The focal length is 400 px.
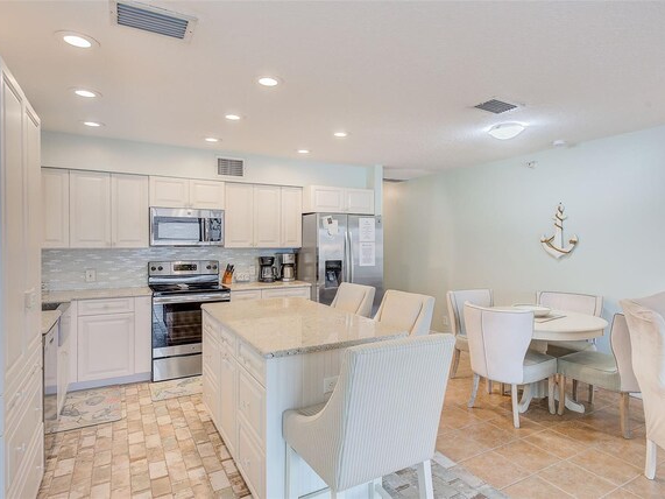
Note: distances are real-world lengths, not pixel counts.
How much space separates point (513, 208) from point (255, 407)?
408 centimetres

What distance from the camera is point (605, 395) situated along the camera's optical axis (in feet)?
11.9

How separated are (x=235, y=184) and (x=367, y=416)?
376 cm

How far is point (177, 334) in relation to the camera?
4137mm

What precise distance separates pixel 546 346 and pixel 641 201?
5.29 feet

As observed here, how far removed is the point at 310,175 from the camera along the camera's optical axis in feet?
17.1

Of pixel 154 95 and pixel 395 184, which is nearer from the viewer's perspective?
pixel 154 95

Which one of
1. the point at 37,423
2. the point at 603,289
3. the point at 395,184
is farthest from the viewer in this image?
the point at 395,184

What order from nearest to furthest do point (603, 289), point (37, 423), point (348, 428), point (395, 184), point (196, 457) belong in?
point (348, 428)
point (37, 423)
point (196, 457)
point (603, 289)
point (395, 184)

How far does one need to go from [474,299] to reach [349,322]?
7.57ft

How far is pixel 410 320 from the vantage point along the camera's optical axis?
2.82m

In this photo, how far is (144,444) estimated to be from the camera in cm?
283

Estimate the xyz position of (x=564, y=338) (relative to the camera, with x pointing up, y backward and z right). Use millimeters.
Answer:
(-670, -2927, 1745)

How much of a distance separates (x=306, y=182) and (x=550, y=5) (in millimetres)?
3693

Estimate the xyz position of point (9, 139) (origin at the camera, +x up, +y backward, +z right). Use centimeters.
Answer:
(44, -162, -128)

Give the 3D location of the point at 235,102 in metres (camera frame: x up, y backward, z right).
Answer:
(1.11, -2.99, -0.72)

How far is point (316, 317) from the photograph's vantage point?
2.63m

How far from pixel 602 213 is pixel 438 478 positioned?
10.2 feet

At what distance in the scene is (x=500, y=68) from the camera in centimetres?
234

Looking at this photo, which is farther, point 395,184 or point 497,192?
point 395,184

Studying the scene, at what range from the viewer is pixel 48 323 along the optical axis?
2.75m

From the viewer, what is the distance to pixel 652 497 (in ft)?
7.11

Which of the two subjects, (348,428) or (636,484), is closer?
(348,428)
